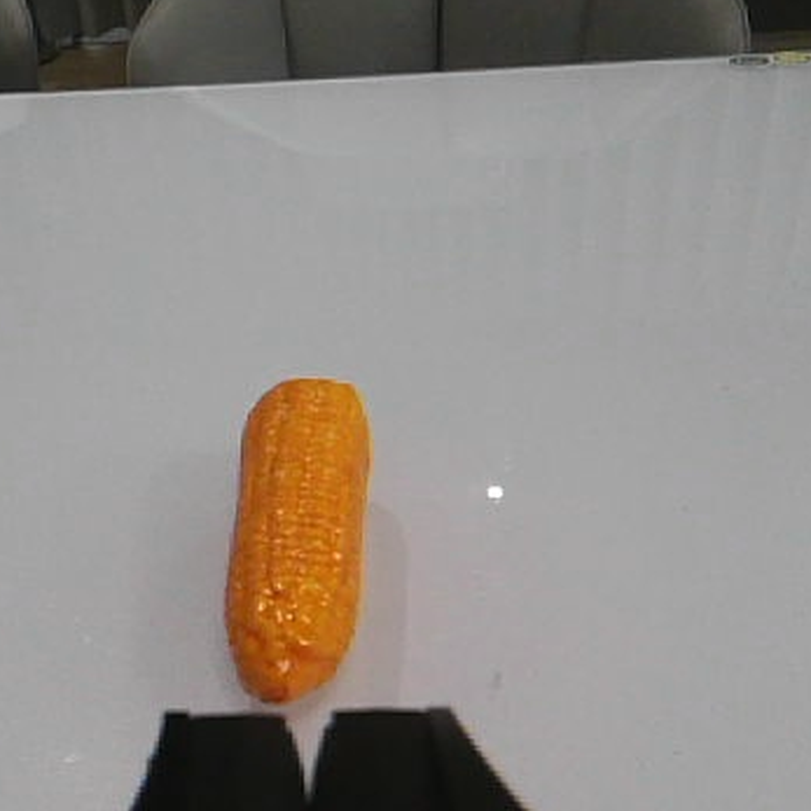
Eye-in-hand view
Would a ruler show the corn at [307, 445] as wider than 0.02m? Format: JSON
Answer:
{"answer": true}
